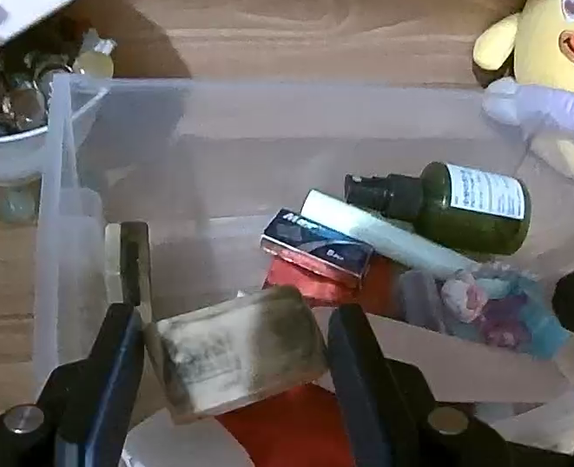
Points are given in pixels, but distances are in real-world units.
Q: Give an estimate of the distance between pixel x=479, y=103 and pixel x=285, y=126. Reply in plain English.
A: 104 mm
Q: What's the range from the camera to pixel x=479, y=103? Reply in plain English.
A: It's about 255 mm away.
Q: Can you tell how far pixel x=39, y=356 is from the camera? Reply in plain English.
A: It's about 109 mm away.
